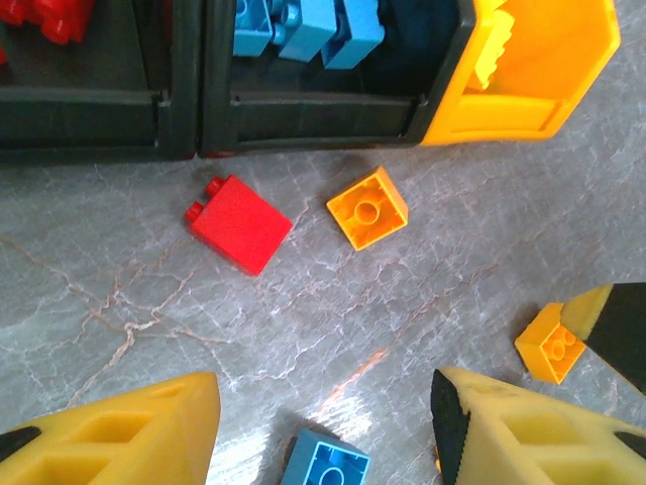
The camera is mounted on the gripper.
Q: True or false: from the camera, it is false that the orange brick seen at (367, 206) is right of the loose red brick seen at (239, 223)?
A: false
Q: After swapping the positions of the orange brick seen at (367, 206) and the loose red brick seen at (239, 223) in an editor, which side of the orange brick seen at (367, 206) is the loose red brick seen at (239, 223) on, right or left?
A: right
